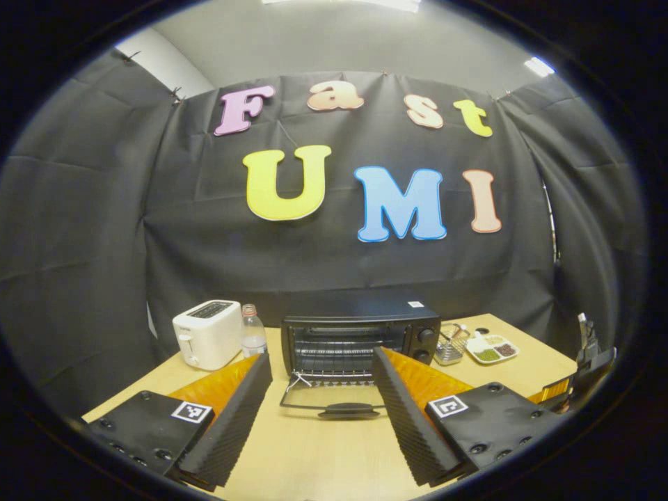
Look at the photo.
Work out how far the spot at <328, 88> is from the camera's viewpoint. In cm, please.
82.4 centimeters

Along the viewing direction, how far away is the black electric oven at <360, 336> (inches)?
25.2 inches

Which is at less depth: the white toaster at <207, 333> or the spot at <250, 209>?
The white toaster at <207, 333>

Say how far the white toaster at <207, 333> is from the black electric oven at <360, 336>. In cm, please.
44.5 centimeters

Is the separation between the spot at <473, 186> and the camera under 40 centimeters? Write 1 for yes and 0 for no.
0

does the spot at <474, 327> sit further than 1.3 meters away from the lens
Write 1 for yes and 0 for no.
0

